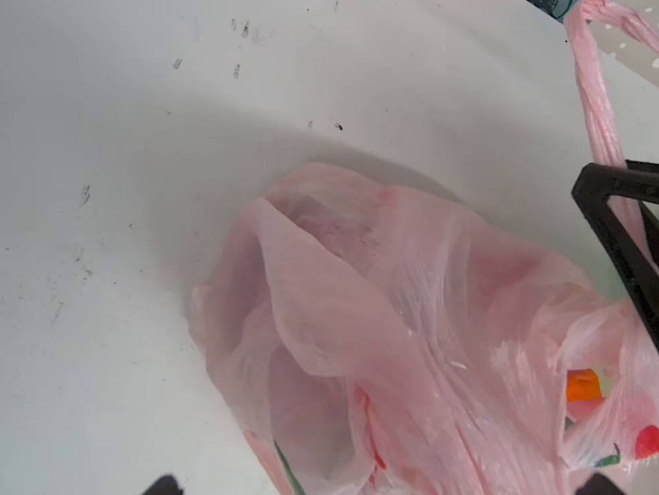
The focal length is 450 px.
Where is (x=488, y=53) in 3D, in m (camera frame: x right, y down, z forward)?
(0.165, -0.186, 0.448)

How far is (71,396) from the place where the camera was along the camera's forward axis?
256mm

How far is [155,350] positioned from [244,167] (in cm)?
12.5

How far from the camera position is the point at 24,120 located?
0.941 feet

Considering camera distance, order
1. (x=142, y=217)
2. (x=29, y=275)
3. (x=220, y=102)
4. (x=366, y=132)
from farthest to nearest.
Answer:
(x=366, y=132) > (x=220, y=102) > (x=142, y=217) > (x=29, y=275)

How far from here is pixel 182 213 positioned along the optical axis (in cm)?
30.1

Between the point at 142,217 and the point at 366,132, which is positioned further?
the point at 366,132

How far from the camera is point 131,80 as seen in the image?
0.315 meters

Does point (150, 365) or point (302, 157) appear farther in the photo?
point (302, 157)

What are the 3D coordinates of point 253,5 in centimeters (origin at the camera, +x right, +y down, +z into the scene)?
(-5.8, -17.9, 36.5)

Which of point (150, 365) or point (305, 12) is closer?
point (150, 365)

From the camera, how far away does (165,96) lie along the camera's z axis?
0.319 m

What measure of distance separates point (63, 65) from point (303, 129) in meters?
0.156

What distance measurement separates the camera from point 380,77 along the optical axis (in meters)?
0.389

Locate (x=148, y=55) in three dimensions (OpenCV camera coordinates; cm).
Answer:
(-12.1, -12.3, 32.4)

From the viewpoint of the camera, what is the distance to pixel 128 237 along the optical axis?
0.940 feet

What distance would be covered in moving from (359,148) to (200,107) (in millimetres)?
119

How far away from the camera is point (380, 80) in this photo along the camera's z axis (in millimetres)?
389

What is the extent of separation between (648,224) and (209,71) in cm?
29.1

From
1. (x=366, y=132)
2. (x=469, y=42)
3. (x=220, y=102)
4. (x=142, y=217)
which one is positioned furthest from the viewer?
(x=469, y=42)

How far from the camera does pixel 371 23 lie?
1.324ft

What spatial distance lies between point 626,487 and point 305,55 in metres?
0.341

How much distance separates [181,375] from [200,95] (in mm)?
176
